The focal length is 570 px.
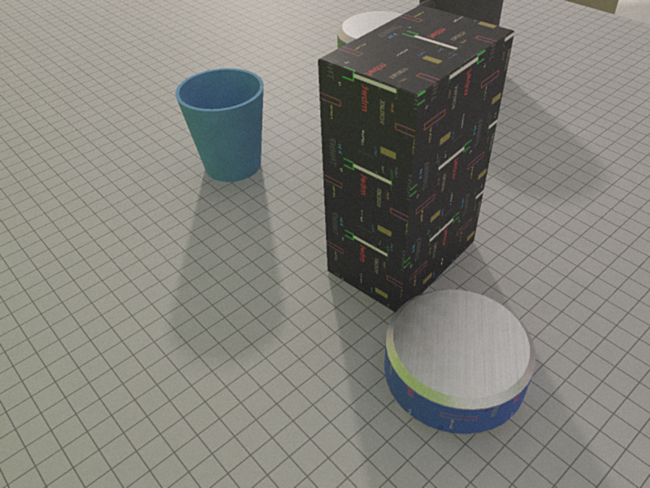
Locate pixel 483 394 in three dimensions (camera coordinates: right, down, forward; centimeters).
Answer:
(8.4, 7.9, 30.2)

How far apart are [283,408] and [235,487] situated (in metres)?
0.05

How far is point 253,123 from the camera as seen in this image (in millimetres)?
471

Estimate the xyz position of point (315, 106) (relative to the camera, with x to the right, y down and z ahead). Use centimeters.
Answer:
(-1.0, -14.4, 59.7)

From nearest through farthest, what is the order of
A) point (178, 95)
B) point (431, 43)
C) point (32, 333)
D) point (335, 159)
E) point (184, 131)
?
point (431, 43) < point (335, 159) < point (32, 333) < point (178, 95) < point (184, 131)

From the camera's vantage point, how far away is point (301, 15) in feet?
2.54

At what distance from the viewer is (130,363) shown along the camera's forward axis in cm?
36.8

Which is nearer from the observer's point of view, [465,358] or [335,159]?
[465,358]

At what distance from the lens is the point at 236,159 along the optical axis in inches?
19.18

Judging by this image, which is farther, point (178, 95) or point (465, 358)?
point (178, 95)

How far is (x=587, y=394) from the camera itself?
340mm

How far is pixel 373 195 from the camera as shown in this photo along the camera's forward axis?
0.34m

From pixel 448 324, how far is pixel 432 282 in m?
0.07

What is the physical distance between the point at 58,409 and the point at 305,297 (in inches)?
6.71

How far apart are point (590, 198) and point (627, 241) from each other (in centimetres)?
5.5

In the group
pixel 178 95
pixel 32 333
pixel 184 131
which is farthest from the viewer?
pixel 184 131

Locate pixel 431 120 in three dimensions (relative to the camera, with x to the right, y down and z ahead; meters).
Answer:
(0.055, -0.064, 0.297)

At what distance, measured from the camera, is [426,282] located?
1.310 feet

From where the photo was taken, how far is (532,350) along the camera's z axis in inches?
12.76

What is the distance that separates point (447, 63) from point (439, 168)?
61 millimetres

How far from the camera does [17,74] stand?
676 mm

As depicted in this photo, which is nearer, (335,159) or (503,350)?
(503,350)

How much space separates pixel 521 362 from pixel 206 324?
202 mm
